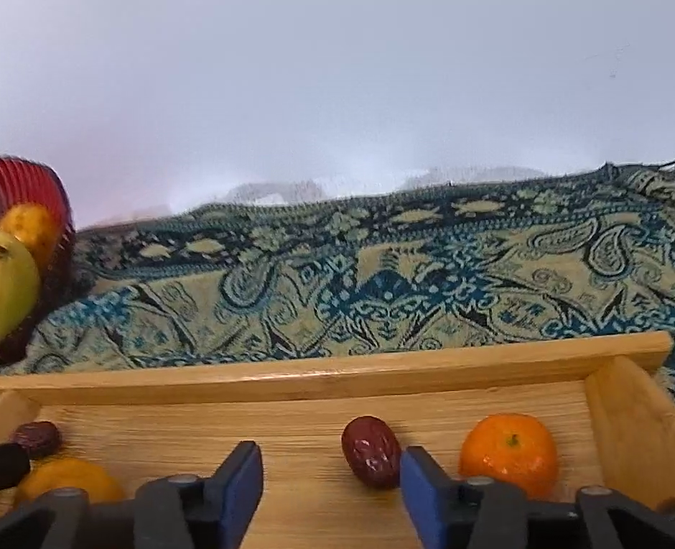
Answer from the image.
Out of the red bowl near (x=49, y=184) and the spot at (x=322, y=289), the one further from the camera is the red bowl near (x=49, y=184).
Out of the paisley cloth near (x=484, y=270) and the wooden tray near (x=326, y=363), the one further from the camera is the paisley cloth.
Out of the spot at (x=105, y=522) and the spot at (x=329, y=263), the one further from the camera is the spot at (x=329, y=263).
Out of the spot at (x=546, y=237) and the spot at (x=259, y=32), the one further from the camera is the spot at (x=259, y=32).
